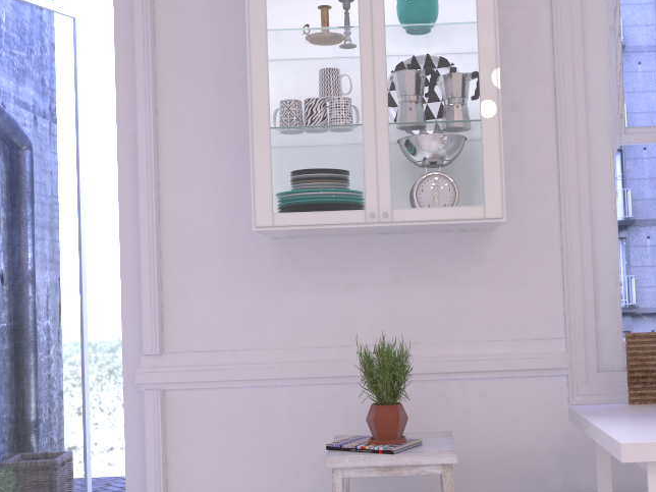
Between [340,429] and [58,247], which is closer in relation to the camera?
[340,429]

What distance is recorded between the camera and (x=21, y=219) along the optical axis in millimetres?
4150

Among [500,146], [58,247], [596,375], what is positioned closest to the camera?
[500,146]

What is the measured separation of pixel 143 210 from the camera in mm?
3369

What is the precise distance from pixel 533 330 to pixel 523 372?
157mm

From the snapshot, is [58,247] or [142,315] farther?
[58,247]

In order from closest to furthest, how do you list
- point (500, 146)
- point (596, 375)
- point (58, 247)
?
point (500, 146) → point (596, 375) → point (58, 247)

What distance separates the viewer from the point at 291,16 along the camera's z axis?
9.75 ft

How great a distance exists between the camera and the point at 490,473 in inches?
127

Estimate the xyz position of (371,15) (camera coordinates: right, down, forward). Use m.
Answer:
(0.14, -0.75, 2.95)

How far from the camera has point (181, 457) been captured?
3.33m

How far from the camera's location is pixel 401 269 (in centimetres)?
330

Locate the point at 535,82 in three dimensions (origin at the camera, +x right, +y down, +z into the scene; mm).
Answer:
(764, -605, 3289)

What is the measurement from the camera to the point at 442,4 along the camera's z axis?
293 cm

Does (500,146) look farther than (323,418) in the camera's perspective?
No

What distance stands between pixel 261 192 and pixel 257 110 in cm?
27

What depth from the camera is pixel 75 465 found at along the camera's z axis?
4336mm

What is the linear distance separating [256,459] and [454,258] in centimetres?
103

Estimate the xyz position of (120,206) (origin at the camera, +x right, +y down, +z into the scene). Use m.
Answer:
(-0.77, -0.15, 3.45)

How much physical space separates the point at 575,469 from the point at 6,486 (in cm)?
241

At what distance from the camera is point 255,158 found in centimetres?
296

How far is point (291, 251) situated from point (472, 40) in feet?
3.29

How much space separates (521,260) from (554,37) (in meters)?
0.83
